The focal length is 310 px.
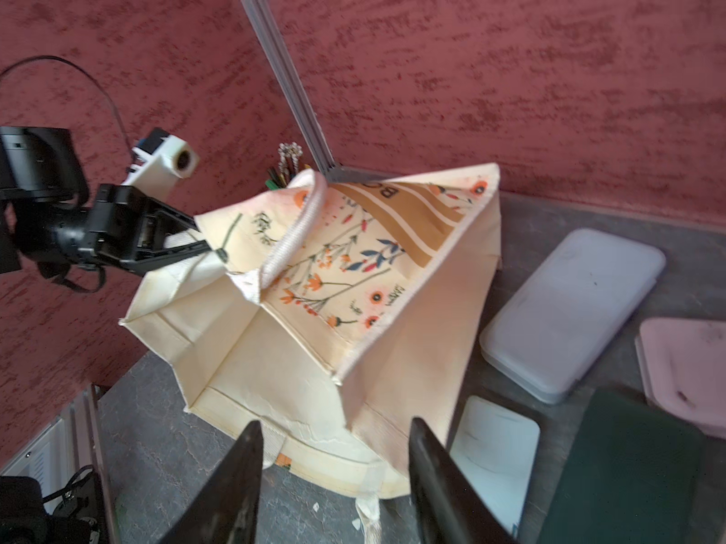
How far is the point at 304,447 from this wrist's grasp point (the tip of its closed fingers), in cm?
31.8

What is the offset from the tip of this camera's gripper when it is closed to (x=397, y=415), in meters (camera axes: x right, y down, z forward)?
(0.036, 0.058, 0.156)

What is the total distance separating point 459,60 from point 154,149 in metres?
0.415

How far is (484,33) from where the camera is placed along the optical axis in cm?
40.4

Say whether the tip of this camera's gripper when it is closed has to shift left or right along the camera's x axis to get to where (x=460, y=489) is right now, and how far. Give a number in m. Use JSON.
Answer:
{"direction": "right", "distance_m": 0.031}

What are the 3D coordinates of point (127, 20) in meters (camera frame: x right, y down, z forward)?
(-0.396, -0.395, 0.465)

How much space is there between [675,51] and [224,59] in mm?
672

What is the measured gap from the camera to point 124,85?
48.6cm

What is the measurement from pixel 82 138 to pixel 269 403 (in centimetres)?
51.9

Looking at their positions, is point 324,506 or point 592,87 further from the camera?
point 592,87

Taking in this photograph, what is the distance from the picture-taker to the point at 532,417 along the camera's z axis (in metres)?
0.329

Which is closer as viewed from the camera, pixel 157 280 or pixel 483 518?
pixel 483 518

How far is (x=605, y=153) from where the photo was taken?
0.424 metres

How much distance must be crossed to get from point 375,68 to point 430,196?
339mm

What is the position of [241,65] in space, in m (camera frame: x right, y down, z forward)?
(-0.260, -0.408, 0.616)

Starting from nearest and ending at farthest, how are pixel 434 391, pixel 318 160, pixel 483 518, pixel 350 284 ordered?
pixel 483 518, pixel 350 284, pixel 434 391, pixel 318 160

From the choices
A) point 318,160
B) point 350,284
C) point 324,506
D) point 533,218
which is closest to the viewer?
point 350,284

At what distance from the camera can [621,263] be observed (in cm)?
36.8

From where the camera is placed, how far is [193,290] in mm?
312

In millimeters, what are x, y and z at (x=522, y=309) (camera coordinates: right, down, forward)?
(179, 39, 372)

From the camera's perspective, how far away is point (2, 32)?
0.372 metres

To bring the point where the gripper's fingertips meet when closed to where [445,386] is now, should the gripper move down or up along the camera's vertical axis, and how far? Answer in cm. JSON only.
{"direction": "down", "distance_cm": 4.5}

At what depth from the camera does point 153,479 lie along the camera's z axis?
412 millimetres

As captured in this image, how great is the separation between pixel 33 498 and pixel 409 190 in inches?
21.18

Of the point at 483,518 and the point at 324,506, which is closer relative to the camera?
the point at 483,518

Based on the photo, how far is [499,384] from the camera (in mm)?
357

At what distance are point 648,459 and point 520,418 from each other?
0.281ft
